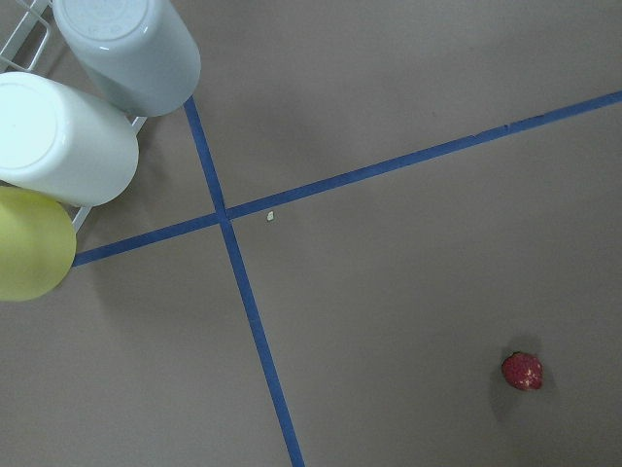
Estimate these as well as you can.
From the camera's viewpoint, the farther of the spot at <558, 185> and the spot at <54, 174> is the spot at <558, 185>.
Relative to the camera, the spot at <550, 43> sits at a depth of 42cm.
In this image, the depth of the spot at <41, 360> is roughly 38cm.
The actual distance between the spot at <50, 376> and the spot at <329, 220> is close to 27cm.
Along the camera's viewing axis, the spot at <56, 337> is 38cm out.
